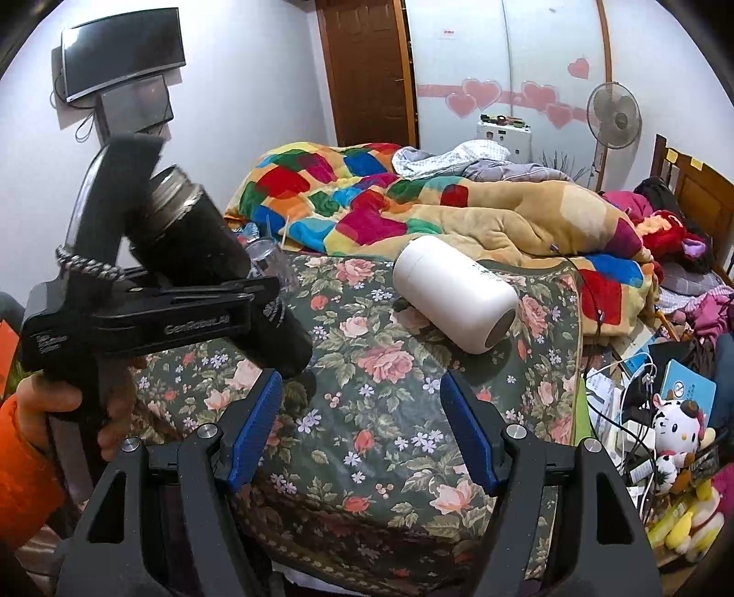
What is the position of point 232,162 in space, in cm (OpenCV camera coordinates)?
(-82.7, -92.6, 157.3)

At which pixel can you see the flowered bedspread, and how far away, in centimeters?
(376, 404), 27.3 centimeters

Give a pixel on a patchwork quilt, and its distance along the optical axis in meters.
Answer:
(367, 202), 0.721 meters

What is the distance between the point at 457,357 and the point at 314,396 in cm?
16.2

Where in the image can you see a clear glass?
(271,262)

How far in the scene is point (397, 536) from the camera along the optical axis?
19.5 cm

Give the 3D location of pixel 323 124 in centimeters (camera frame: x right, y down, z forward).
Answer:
(-36.3, -187.1, 252.6)

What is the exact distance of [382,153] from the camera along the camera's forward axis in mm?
1035

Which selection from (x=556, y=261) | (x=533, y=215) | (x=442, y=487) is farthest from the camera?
(x=533, y=215)

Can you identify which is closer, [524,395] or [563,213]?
[524,395]

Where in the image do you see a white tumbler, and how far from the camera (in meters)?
(454, 299), 0.265 meters

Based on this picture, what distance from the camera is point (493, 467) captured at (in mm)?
62

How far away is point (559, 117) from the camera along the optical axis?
50.76 inches

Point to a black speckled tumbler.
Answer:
(220, 271)

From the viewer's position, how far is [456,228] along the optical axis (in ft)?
2.124

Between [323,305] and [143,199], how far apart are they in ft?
0.982

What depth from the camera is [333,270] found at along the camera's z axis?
43.6 cm

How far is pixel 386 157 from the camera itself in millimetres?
1022

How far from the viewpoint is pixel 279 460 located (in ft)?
0.797

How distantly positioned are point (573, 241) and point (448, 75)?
1766 millimetres

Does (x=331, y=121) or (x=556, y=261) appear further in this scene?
(x=331, y=121)

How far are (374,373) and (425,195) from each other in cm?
63.2
